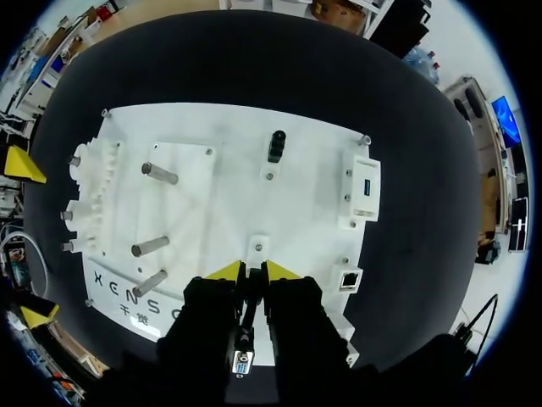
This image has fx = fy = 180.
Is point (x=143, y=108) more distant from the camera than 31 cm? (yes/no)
No

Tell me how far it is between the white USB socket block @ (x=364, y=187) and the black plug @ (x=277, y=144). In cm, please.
7.6

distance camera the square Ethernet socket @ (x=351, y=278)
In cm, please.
12.0

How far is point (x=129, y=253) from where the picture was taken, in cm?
12.8

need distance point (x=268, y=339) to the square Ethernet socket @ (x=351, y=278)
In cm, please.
9.5

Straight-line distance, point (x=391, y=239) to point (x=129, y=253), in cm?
25.9

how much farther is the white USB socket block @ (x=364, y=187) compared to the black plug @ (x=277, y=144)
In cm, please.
2.0

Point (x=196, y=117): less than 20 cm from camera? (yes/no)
Yes

